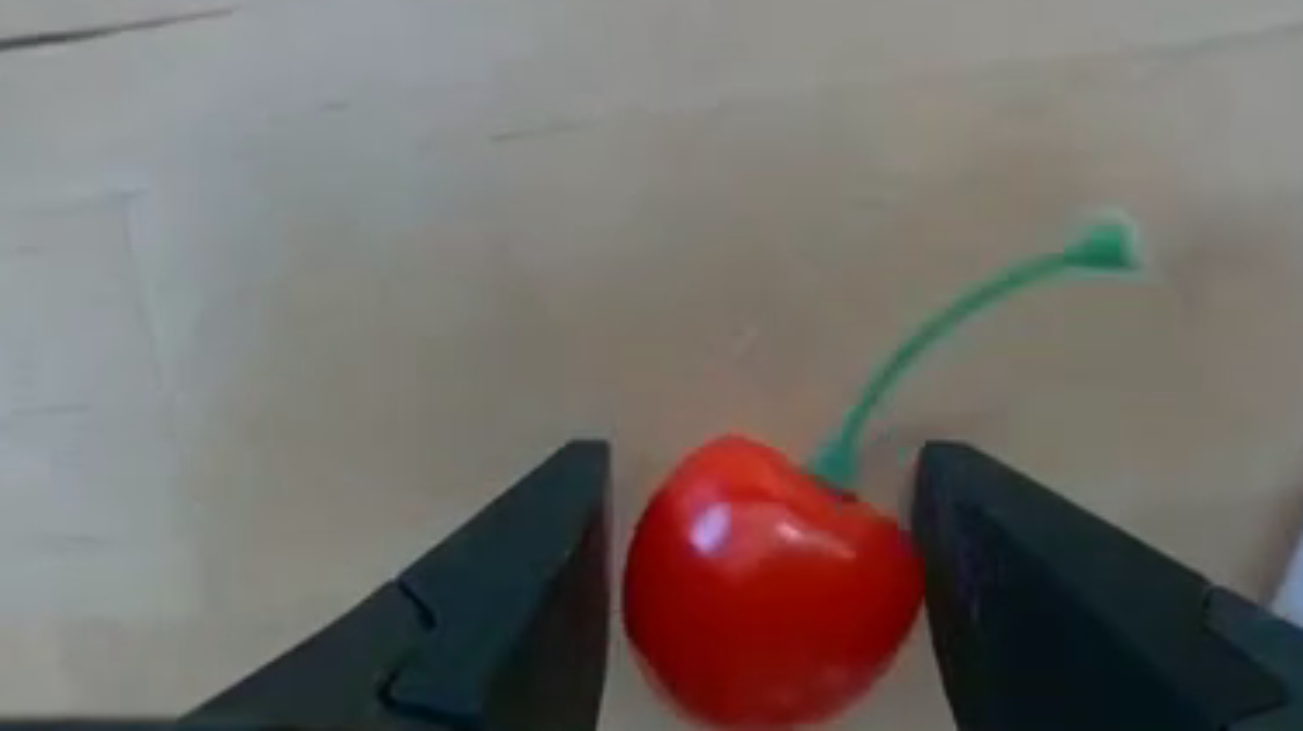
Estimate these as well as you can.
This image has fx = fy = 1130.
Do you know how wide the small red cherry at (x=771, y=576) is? about 2.4 centimeters
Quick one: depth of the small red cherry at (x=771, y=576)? about 9.4 centimeters
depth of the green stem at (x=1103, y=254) about 10.7 centimeters
